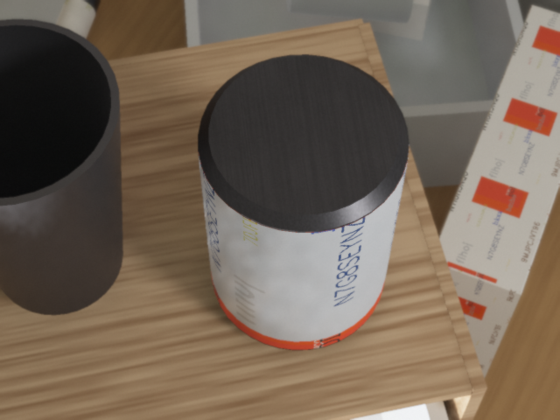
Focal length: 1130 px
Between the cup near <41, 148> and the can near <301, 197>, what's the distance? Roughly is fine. About 0.14 m
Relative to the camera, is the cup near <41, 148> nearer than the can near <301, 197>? No
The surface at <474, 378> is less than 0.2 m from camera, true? No
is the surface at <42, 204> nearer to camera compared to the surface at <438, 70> Yes
